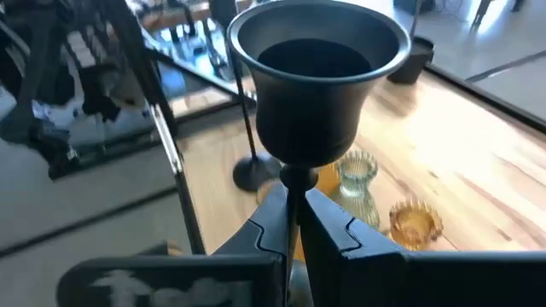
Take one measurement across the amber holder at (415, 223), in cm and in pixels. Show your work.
Real size ≈ 4.0 cm
Edges: (390, 224), (442, 224)
Size in the image = 442 − 390 = 52 px
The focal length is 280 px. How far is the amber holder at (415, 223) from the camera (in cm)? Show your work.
Distance from the camera = focal length × real size ÷ size in the image = 280 × 4.0 ÷ 52 = 21.5 cm
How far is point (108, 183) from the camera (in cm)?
178.9
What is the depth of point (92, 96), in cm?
177.1
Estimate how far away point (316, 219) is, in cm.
7.6
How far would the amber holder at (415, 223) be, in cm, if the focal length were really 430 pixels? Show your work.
Distance from the camera = focal length × real size ÷ size in the image = 430 × 4.0 ÷ 52 = 33.1 cm
